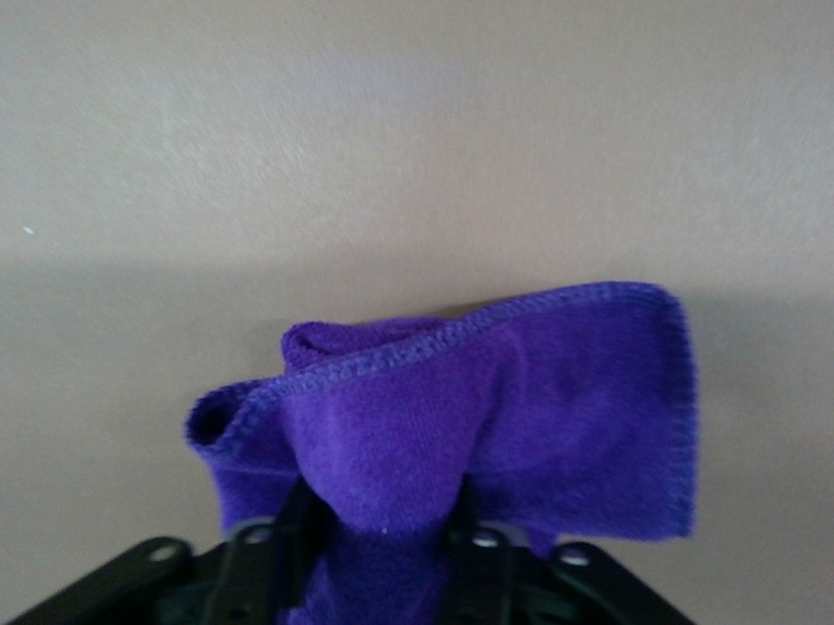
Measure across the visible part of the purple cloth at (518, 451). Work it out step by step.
Physical size ≈ 13.7 cm
Opposite edges: (219, 492), (694, 427)
Apparent size = √((694 - 219)² + (492 - 427)²) = 479 px
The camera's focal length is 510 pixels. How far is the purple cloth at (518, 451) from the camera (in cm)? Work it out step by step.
Depth = focal length × physical size / apparent size = 510 × 13.7 / 479 = 14.6 cm
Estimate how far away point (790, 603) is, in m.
0.157
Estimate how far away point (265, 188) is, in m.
0.147
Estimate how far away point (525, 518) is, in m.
0.147
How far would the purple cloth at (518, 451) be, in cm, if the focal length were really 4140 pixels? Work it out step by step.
Depth = focal length × physical size / apparent size = 4140 × 13.7 / 479 = 118.4 cm
